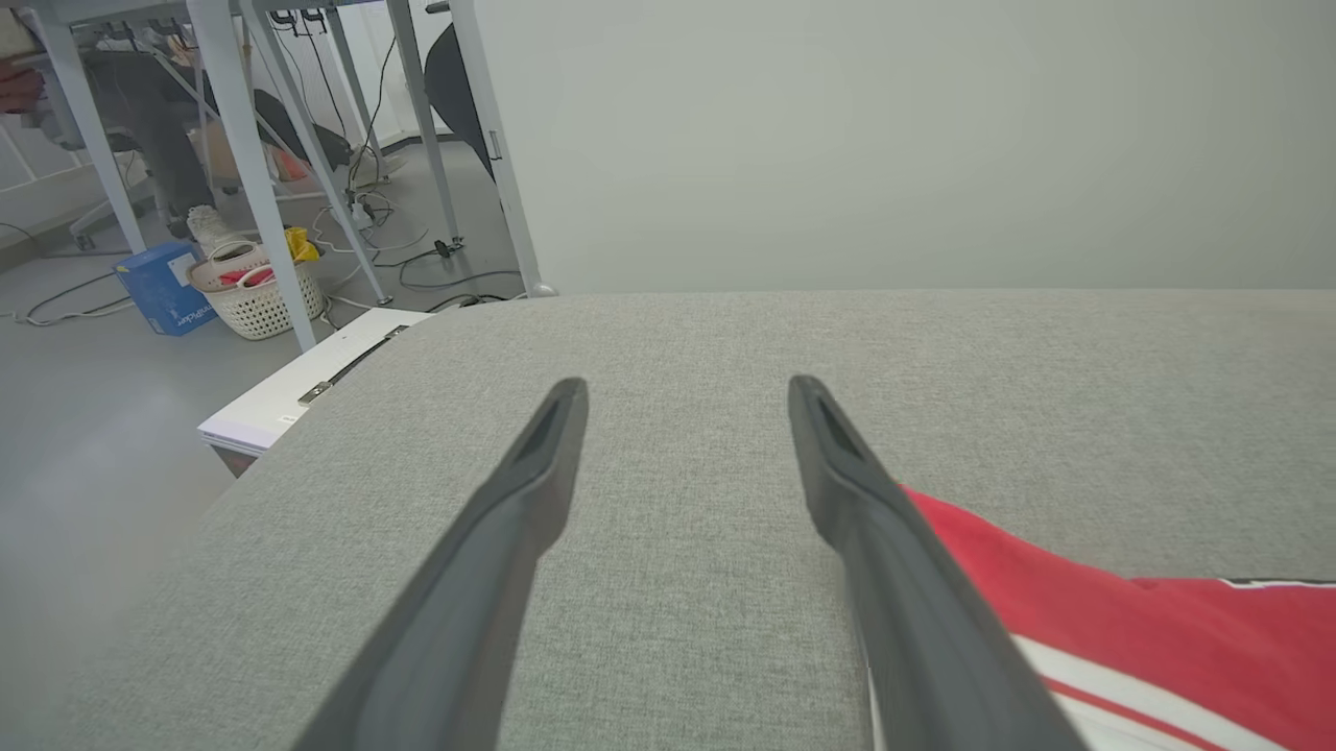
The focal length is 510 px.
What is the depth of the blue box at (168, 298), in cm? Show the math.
Actual size ≈ 23.1 cm
Opposite edges: (150, 248), (181, 334)
Size in the image = √((181 - 150)² + (334 - 248)²) = 91 px
Distance = focal length × actual size / size in the image = 510 × 23.1 / 91 = 129.5 cm
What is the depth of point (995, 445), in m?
0.26
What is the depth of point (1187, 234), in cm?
54.2
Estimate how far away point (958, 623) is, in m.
0.06
